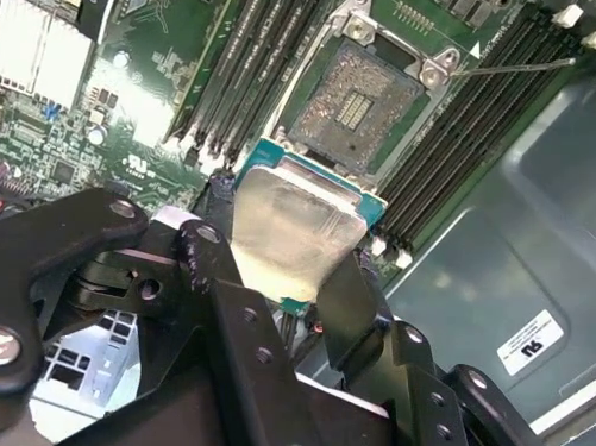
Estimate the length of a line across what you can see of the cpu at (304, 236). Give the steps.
Real size ~ 4.1 cm
Opposite edges: (234, 196), (343, 258)
Size in pixels = sqrt((343 - 234)**2 + (258 - 196)**2) = 125 px
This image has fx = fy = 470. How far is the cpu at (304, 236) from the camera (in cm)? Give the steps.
Distance = focal length * real size / size in pixels = 470 * 4.1 / 125 = 15.4 cm
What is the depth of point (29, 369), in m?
0.061
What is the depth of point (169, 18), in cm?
23.4
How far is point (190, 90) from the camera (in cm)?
25.2
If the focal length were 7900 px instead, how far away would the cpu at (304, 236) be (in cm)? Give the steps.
Distance = focal length * real size / size in pixels = 7900 * 4.1 / 125 = 259.1 cm
